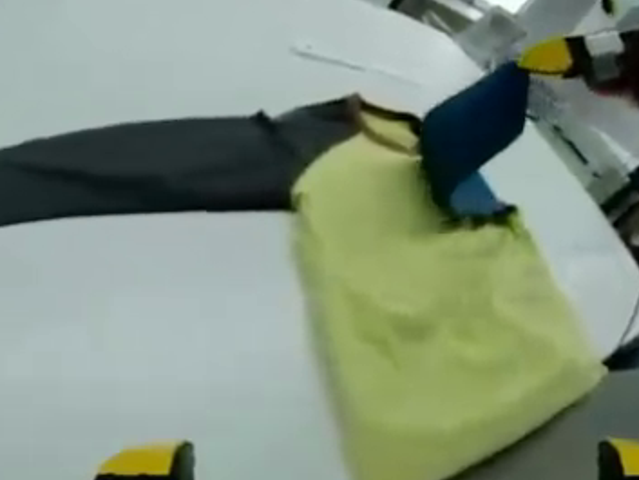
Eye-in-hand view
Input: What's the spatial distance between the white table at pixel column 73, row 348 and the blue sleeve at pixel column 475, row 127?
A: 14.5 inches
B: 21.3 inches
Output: A
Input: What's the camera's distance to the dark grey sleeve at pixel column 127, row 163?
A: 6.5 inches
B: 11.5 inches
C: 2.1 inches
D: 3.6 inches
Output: B
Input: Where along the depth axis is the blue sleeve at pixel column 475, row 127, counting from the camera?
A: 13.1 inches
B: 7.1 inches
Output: A
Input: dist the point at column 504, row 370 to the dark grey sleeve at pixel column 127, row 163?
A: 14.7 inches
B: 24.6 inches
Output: A
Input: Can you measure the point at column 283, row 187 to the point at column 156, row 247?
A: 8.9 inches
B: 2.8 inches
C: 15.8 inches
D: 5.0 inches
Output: D
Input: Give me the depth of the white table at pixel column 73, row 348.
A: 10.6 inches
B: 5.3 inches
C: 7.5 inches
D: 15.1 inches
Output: C
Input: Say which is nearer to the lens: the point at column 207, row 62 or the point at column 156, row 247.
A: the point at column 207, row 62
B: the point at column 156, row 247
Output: B
